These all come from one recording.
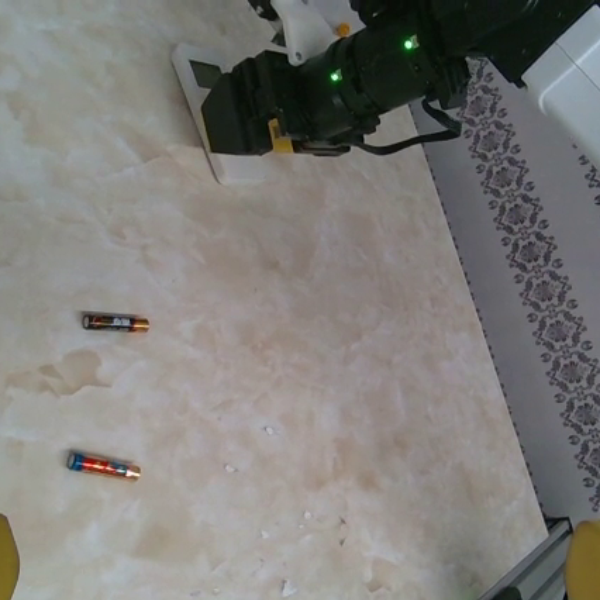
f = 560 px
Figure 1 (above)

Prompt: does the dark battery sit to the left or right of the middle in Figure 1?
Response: left

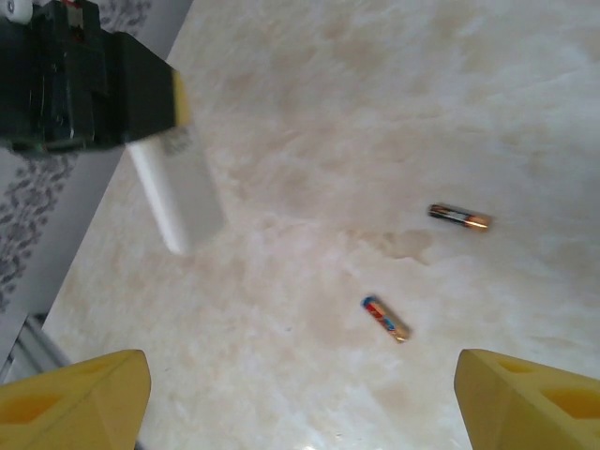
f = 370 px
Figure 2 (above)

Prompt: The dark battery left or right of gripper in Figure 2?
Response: right

